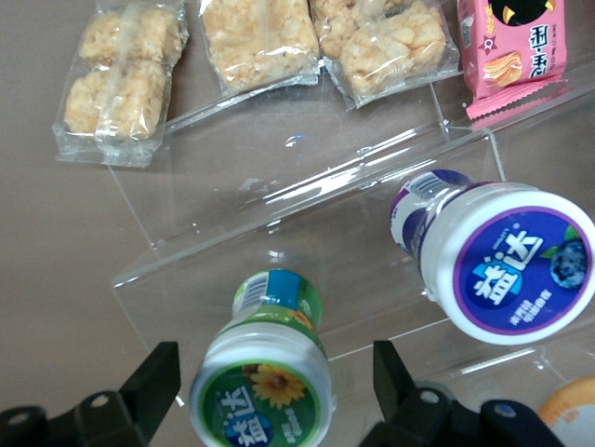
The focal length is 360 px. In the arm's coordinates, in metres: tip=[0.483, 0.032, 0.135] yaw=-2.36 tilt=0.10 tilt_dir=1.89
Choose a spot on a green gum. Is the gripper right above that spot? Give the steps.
Green gum: pixel (264, 374)
Where the gripper would land: (279, 347)
Offset right in the picture ≈ -0.002 m
Offset up in the picture ≈ 0.005 m (measured in the arm's xy plane; from this camera angle, the point appears below the landing spot)
Picture right, in the arm's axes = (cos(yaw), sin(yaw)) = (cos(-2.36), sin(-2.36)) = (-0.710, -0.704)
Picture up, in the arm's axes = (-sin(yaw), cos(yaw)) = (0.704, -0.710)
Move = offset right · picture right + offset up · picture up = -0.002 · (-0.710, -0.704) + 0.005 · (0.704, -0.710) = (0.005, -0.002) m
Target = tip + move = (0.483, 0.032) + (0.005, -0.002) = (0.488, 0.030) m
Length of the move = √(0.005² + (-0.002)²) = 0.005 m
Lined up (within 0.02 m)? 0.005 < 0.02, so yes
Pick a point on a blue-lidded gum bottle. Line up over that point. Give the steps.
Blue-lidded gum bottle: pixel (498, 256)
Where the gripper would land: (279, 347)
Offset right in the picture ≈ 0.076 m
Offset up in the picture ≈ 0.048 m
Picture right, in the arm's axes = (cos(yaw), sin(yaw)) = (cos(-2.36), sin(-2.36)) = (-0.710, -0.704)
Picture up, in the arm's axes = (-sin(yaw), cos(yaw)) = (0.704, -0.710)
Move = offset right · picture right + offset up · picture up = 0.076 · (-0.710, -0.704) + 0.048 · (0.704, -0.710) = (-0.020, -0.088) m
Target = tip + move = (0.483, 0.032) + (-0.020, -0.088) = (0.463, -0.056) m
Length of the move = √((-0.020)² + (-0.088)²) = 0.090 m
Already lined up (within 0.02 m)? 0.090 ≥ 0.02, so no
